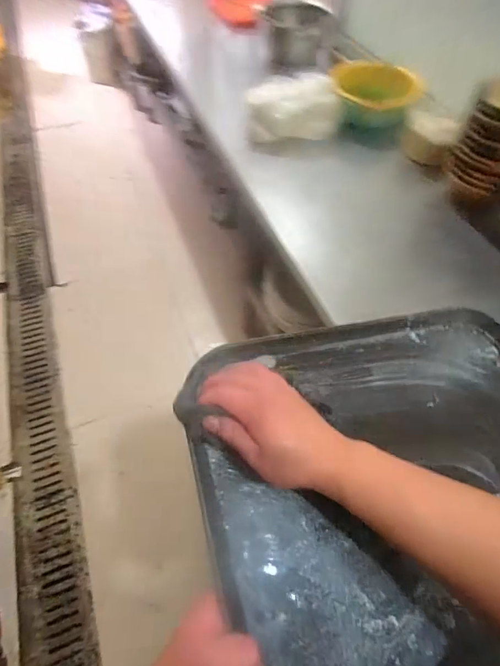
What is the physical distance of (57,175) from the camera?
2.302 metres

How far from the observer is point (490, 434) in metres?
0.460

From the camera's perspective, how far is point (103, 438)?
1541mm

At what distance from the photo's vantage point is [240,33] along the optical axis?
90.34 inches

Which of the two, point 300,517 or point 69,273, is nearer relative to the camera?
point 300,517

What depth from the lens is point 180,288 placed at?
2.029 meters

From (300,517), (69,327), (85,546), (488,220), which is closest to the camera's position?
(300,517)

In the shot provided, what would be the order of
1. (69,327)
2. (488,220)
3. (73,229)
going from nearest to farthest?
(488,220), (69,327), (73,229)

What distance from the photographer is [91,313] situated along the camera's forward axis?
187.6 centimetres

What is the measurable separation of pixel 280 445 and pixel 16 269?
2.076m

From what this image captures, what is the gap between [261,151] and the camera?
1217 mm

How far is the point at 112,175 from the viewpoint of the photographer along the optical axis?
2265mm

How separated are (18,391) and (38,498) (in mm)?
459

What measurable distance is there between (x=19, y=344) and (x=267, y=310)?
1201 mm

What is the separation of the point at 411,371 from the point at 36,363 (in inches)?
66.28

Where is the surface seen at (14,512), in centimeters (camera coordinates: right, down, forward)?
(-83.0, 63.2, 135.5)

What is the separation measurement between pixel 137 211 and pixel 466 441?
6.738ft

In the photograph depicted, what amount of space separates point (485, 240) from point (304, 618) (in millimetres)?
1087

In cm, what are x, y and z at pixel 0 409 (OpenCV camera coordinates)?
(-100.2, 30.8, 154.2)

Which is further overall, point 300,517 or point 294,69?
point 294,69

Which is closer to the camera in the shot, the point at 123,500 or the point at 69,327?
the point at 123,500

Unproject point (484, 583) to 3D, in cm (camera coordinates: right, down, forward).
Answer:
(16.4, 17.5, 26.8)

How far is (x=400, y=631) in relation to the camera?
0.341 m
